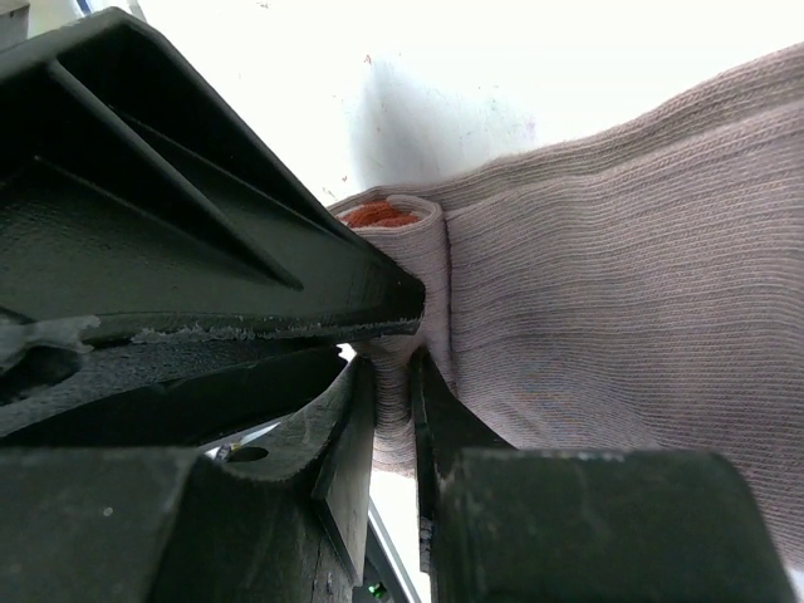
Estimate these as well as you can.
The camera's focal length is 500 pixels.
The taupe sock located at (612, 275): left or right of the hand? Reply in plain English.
For alignment with the taupe sock located at (612, 275), the direction of travel is right.
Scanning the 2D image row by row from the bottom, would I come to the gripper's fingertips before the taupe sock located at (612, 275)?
Yes.
